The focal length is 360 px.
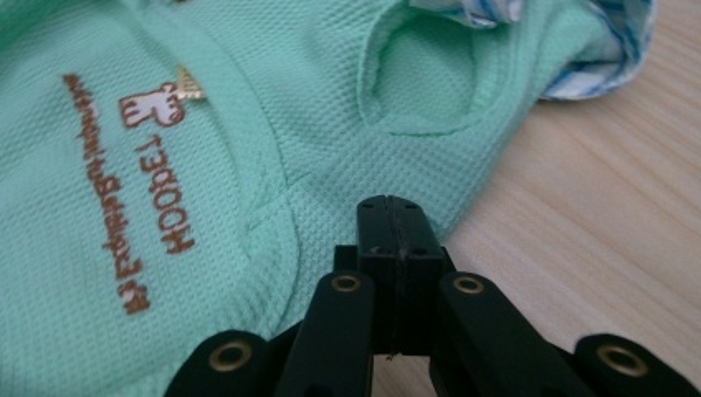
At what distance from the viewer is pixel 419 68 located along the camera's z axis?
0.404ft

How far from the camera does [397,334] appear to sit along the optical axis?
76mm

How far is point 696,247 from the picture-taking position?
113 millimetres

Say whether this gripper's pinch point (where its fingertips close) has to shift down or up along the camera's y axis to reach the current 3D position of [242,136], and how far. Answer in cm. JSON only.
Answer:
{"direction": "up", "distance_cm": 2.5}

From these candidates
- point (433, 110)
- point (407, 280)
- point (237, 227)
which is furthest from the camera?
point (433, 110)

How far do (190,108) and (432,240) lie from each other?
3.62 inches

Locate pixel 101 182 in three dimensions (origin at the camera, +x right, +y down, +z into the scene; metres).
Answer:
(-0.073, -0.005, 0.105)

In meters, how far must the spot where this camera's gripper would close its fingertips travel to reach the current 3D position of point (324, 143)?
0.029

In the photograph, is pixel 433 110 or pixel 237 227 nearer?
pixel 237 227

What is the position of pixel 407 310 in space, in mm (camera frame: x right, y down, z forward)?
(12, 24, 76)

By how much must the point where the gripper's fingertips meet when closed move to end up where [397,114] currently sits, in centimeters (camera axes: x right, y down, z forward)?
(0.6, -3.3, 0.2)

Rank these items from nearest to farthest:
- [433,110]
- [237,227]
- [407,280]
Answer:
[407,280], [237,227], [433,110]

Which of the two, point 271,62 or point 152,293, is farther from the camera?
point 271,62

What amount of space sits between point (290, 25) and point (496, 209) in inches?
3.82

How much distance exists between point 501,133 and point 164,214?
9.8cm

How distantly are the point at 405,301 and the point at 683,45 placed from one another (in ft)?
0.527

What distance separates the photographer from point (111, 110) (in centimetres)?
12.2

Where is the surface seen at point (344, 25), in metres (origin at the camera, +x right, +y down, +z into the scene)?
(-0.002, -0.056, 0.117)

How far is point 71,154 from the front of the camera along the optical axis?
0.365 feet

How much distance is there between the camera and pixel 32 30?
0.506 ft

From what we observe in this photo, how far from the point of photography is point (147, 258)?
0.093m

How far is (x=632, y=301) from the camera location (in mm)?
108

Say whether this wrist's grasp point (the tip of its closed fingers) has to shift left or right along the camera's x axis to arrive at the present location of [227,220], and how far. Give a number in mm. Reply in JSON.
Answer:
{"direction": "left", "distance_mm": 42}

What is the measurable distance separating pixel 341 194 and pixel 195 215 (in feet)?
0.132

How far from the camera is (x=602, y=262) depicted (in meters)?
0.112

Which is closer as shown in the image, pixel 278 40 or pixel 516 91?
pixel 516 91

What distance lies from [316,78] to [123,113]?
67 millimetres
